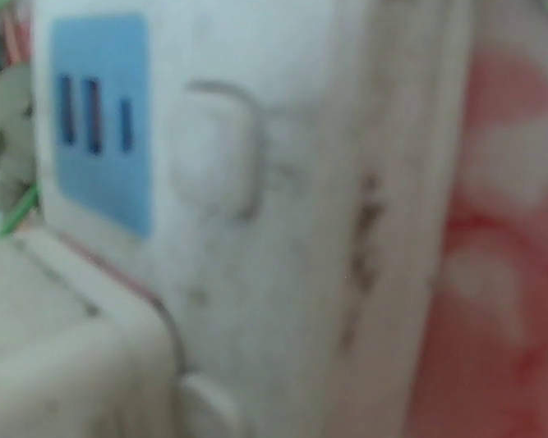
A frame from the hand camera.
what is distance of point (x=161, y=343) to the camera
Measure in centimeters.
7.9 centimeters
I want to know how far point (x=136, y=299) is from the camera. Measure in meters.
0.083 meters
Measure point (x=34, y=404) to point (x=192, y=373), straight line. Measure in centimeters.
2.5 centimeters
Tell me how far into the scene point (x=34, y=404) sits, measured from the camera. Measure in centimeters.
6.6 centimeters
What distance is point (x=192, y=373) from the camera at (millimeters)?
80 millimeters
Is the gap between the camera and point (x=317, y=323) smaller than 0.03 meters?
nope
